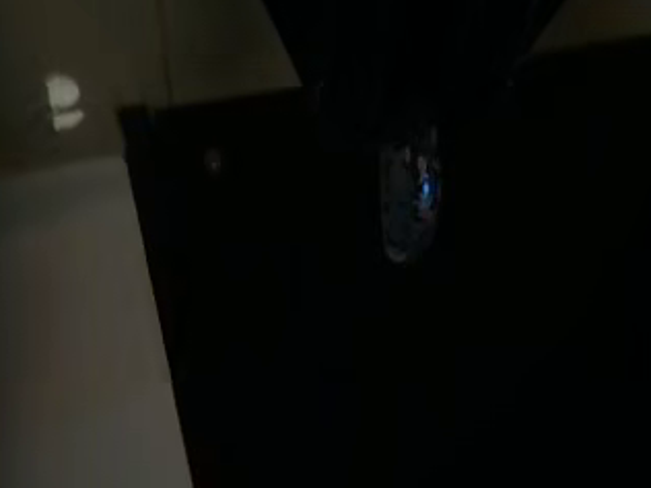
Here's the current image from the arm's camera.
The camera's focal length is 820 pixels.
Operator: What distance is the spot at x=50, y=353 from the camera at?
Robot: 32.5 in.
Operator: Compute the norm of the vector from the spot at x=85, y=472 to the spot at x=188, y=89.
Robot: 18.0 in.
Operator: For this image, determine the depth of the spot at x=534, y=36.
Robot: 3.0 in.
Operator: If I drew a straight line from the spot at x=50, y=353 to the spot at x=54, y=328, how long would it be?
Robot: 1.1 in.
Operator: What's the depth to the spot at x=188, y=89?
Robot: 38.4 in.
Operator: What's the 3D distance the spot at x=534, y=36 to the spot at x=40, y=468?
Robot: 30.7 in.
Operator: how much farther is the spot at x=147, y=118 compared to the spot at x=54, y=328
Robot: 5.7 in.
